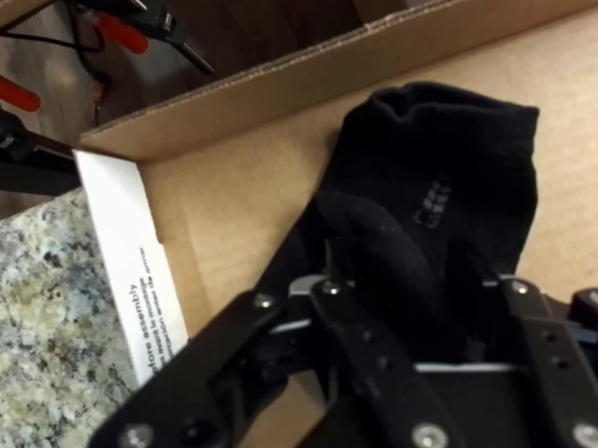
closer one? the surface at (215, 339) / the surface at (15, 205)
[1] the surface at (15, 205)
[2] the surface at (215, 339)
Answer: 2
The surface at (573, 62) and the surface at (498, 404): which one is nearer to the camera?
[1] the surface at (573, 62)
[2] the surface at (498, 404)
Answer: 2
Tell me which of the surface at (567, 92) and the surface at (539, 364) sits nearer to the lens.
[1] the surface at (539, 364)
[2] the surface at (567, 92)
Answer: 1
